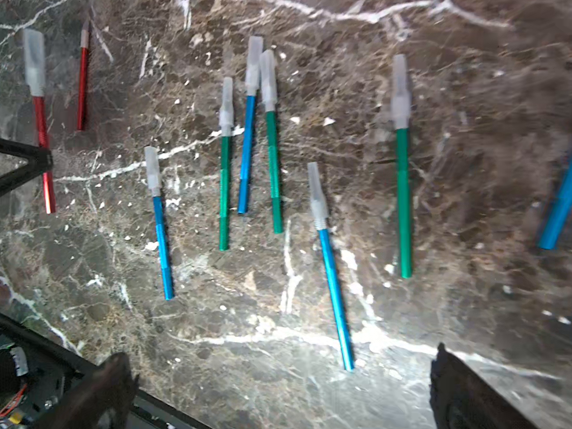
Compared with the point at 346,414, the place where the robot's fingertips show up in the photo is higher.
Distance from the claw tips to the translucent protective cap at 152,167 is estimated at 26.0 centimeters.
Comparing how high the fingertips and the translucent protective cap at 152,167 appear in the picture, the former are lower.
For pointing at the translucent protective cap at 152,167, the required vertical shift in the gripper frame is down.
